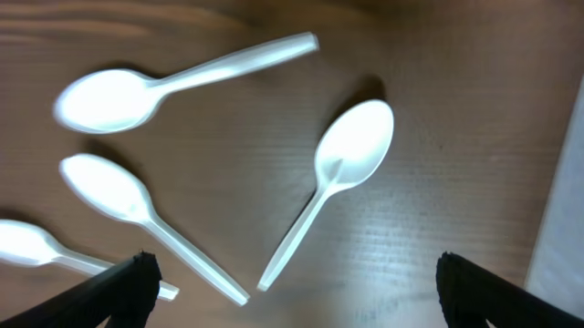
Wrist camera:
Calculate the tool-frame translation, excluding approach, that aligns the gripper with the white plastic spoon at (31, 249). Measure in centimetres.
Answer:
22.1 to the left, 10.1 down
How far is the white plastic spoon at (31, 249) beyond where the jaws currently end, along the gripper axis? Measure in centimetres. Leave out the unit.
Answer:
11.9
